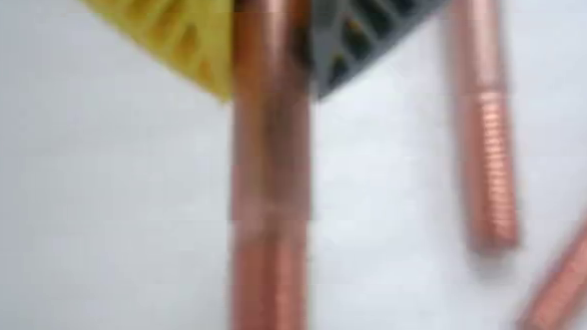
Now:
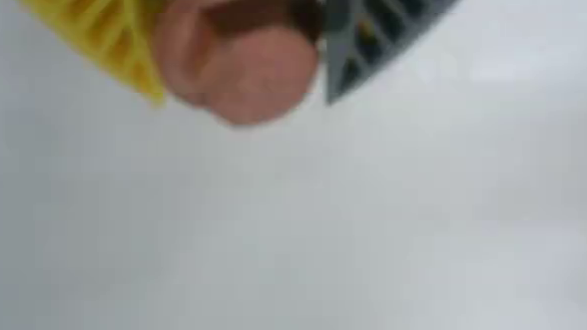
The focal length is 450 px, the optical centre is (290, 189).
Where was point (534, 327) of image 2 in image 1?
out of view
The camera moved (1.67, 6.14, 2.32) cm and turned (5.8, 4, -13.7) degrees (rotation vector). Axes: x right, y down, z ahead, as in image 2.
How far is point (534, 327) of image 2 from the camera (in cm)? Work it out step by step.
In image 1: out of view, so can't triangulate
Estimated depth: about 16.1 cm
